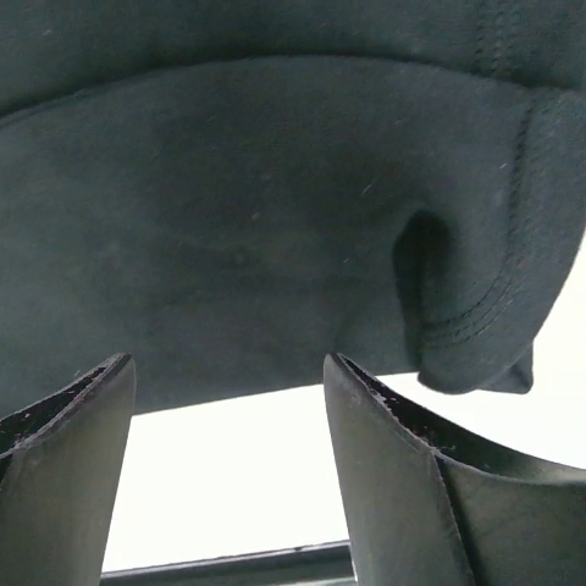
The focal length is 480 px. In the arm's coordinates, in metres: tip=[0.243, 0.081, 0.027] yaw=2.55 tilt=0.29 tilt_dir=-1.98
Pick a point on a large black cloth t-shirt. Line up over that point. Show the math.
Large black cloth t-shirt: pixel (225, 192)
Spot straight below the gripper: (231, 334)
Error right in the image ~ -0.002 m
Error up in the image ~ 0.051 m
Image right, in the arm's axes = (cos(yaw), sin(yaw)) = (cos(2.55), sin(2.55)) = (-0.830, 0.558)
Image up, in the arm's axes = (-sin(yaw), cos(yaw)) = (-0.558, -0.830)
Move = error right * image right + error up * image up = -0.002 * (-0.830, 0.558) + 0.051 * (-0.558, -0.830) = (-0.027, -0.043) m
Target = tip + move = (0.243, 0.081) + (-0.027, -0.043) = (0.216, 0.038) m
Length of the move = sqrt((-0.027)**2 + (-0.043)**2) = 0.051 m
Already lined up (within 0.02 m)? 0.051 >= 0.02, so no
